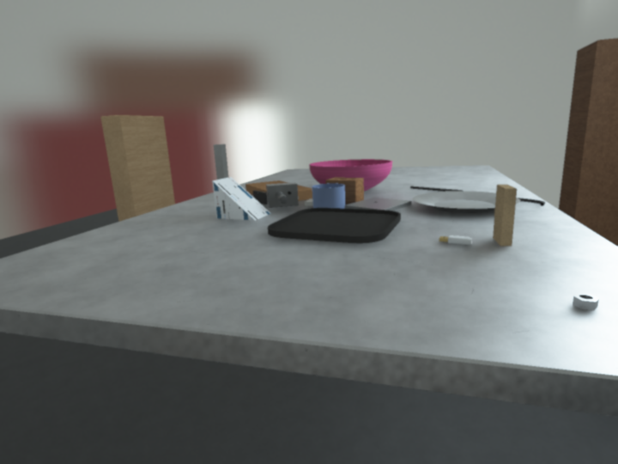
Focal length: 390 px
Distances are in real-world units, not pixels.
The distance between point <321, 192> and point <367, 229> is 194mm.
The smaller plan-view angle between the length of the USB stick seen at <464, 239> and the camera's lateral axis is 28 degrees.
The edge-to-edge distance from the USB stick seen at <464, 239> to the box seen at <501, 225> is 32mm.
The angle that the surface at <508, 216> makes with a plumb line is 0 degrees.
